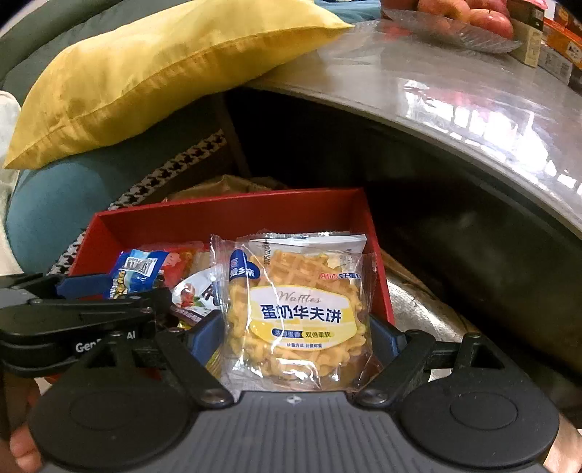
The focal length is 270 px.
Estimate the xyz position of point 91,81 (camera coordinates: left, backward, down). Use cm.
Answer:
(18.9, -16.1, -16.0)

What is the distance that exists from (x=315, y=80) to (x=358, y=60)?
2.80 inches

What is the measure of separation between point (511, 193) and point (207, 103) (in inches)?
12.72

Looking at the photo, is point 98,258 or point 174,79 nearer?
point 174,79

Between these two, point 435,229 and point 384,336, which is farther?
point 435,229

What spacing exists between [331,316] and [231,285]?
0.157 ft

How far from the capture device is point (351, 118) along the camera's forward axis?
0.163 meters

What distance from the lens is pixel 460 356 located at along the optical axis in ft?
0.227

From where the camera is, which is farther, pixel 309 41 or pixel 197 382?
pixel 309 41

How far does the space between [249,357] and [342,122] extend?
16.1cm

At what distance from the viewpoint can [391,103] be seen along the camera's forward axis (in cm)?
14.7

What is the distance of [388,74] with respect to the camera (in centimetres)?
17.8

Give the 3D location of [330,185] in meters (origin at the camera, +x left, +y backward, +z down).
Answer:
(-0.038, -0.265, -0.068)

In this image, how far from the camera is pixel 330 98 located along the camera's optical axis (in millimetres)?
160

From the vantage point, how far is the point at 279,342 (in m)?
0.114

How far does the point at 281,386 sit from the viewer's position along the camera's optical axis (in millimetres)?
110

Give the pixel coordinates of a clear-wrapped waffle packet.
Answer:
[298,312]

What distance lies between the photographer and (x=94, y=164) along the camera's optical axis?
226 millimetres
